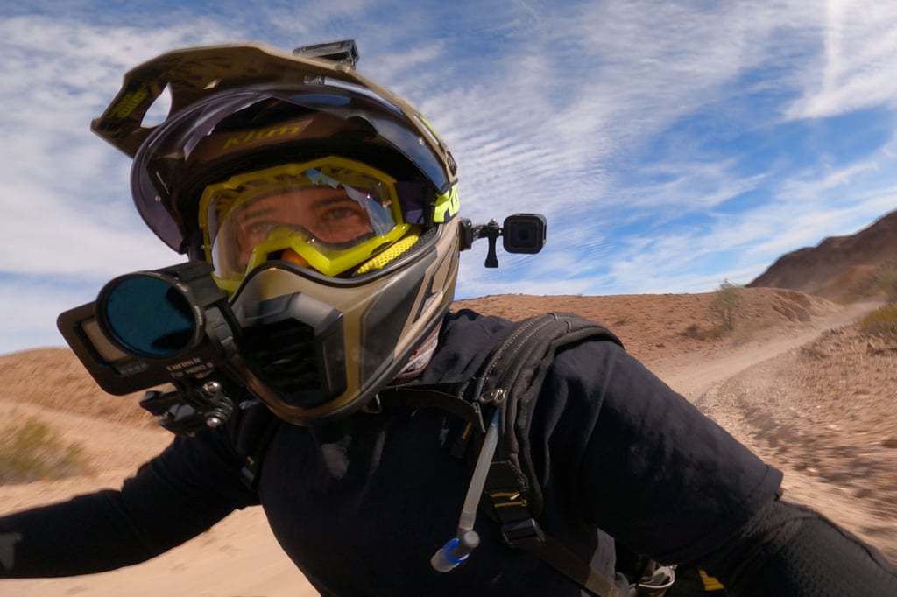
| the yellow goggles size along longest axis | 174 mm |
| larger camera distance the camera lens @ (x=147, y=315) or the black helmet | the black helmet |
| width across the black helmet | 222 mm |
